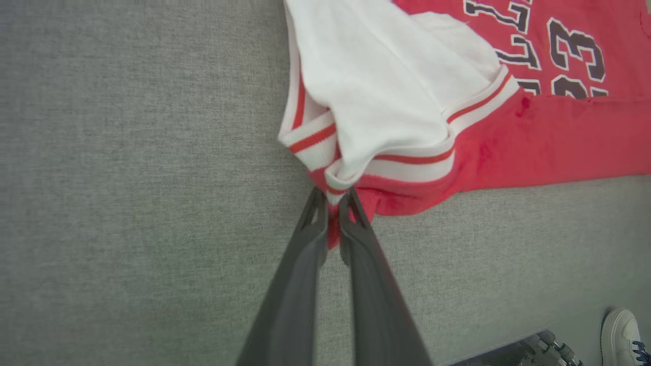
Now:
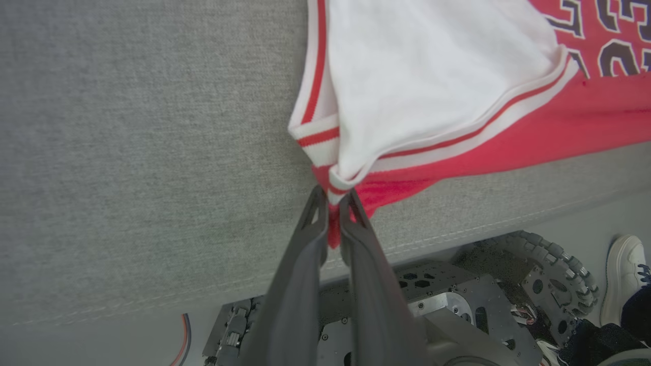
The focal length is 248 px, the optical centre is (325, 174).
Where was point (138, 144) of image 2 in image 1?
[129, 309]
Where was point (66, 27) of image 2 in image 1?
[69, 196]
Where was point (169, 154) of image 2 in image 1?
[159, 318]
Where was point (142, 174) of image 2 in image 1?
[129, 338]
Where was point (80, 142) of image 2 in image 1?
[70, 307]
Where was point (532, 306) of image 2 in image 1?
out of view
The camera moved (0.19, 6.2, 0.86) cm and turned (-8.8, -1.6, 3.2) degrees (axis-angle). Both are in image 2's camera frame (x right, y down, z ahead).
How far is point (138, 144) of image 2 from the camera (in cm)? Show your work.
Match in image 1: (129, 309)
Lens distortion: too large to triangulate
Depth by eye ≈ 10.9 cm
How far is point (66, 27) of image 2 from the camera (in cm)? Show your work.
Match in image 1: (69, 196)
Lens distortion: too large to triangulate
Depth by eye ≈ 9.7 cm
